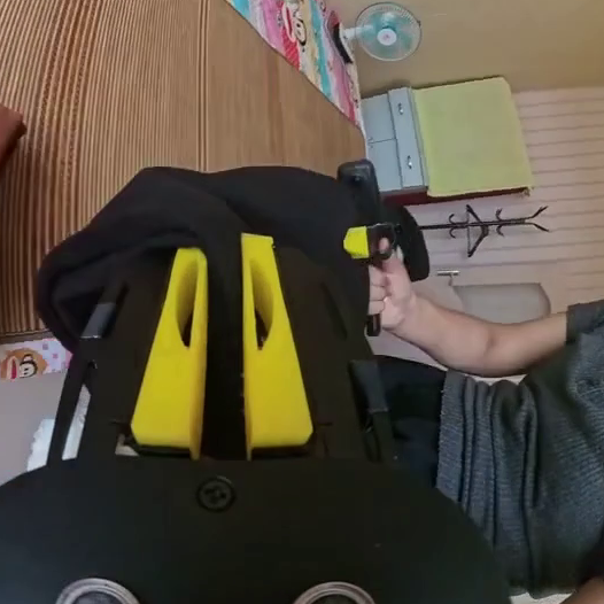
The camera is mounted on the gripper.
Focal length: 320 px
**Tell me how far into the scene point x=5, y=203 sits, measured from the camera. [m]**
~0.260 m.

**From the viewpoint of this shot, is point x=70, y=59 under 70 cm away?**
Yep.

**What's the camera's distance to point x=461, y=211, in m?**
~3.038 m.

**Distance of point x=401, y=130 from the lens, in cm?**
~255.3 cm.

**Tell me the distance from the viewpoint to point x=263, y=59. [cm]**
~76.4 cm.

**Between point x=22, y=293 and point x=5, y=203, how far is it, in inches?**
~4.5 in.

